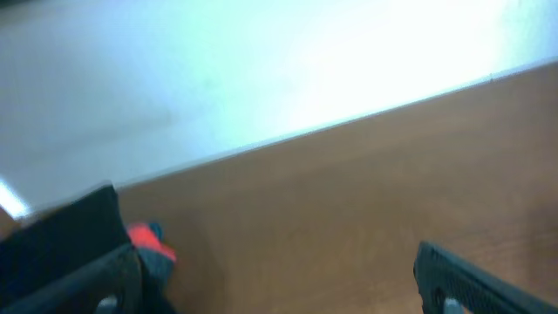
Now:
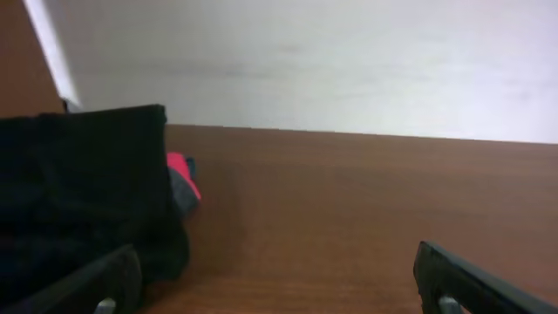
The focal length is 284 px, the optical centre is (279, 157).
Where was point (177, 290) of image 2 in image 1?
out of view
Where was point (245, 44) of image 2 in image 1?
[164, 95]
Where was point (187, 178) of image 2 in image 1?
[157, 246]
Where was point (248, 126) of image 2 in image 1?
[196, 164]
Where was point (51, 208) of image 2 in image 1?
out of view
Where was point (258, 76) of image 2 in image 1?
[187, 119]
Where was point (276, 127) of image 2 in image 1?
[222, 156]
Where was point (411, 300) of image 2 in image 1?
[369, 282]
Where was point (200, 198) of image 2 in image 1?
[175, 259]
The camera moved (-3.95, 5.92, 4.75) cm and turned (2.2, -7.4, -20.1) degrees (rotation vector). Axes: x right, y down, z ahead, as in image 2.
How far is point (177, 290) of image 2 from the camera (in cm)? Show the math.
Match in image 1: out of view, so can't triangulate
Depth by eye ≈ 27.9 cm
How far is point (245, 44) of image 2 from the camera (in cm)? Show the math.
Match in image 1: (164, 95)
Lens distortion: small
Corrected for the turn = (164, 95) rotated by (-2.2, 7.4, 20.1) degrees = (230, 80)
Parallax in y = 80 − 44 = 36 px
Pixels from centre = 80 − 157 = -77 px
Depth = (focal length × move down − pixels from centre × move ahead) / parallax = (284 × 5.92 − (-77) × 4.75) / 36 = (1681.28 − (-365.75)) / 36 = 2047.03 / 36 = 56.9 cm
